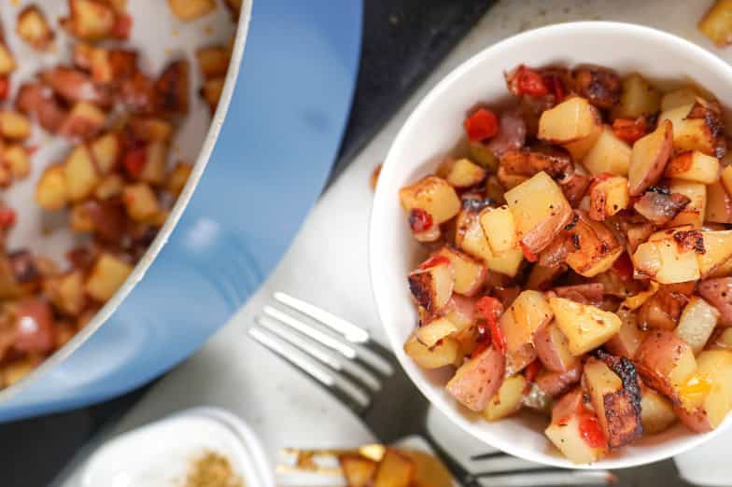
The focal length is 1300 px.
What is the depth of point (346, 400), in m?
0.486
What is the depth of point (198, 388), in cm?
50.6
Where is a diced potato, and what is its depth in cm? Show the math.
Position in the image: (613, 401)
Edge pixels: (597, 359), (628, 442)
Apparent size = sqrt((628 - 597)^2 + (442 - 359)^2) = 89 px
Real size: about 2.6 cm
Depth = focal length * real size / apparent size = 1300 * 2.6 / 89 = 38.0 cm
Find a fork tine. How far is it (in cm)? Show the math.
Position in the image: (320, 352)
Edge pixels: (256, 317), (381, 386)
Apparent size = sqrt((381 - 256)^2 + (386 - 317)^2) = 143 px
Real size: about 5.3 cm
Depth = focal length * real size / apparent size = 1300 * 5.3 / 143 = 48.2 cm
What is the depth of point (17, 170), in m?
0.514
